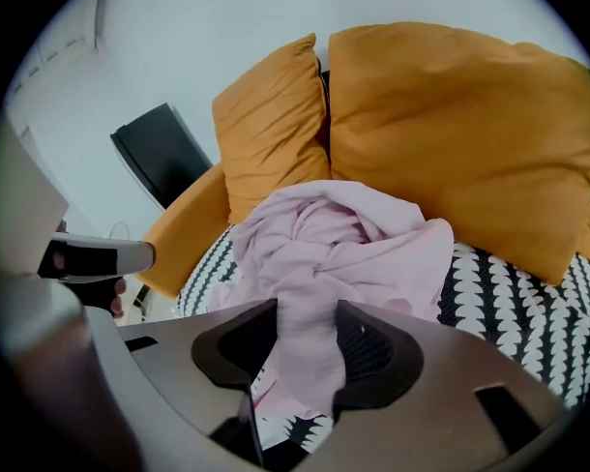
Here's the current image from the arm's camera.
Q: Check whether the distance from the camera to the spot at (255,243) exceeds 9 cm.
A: Yep
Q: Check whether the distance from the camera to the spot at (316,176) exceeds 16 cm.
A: Yep
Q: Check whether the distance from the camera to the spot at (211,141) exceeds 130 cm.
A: Nope
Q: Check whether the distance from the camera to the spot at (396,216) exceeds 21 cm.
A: Nope
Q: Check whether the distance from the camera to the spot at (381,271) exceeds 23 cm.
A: Nope
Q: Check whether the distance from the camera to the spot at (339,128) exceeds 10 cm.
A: Yep
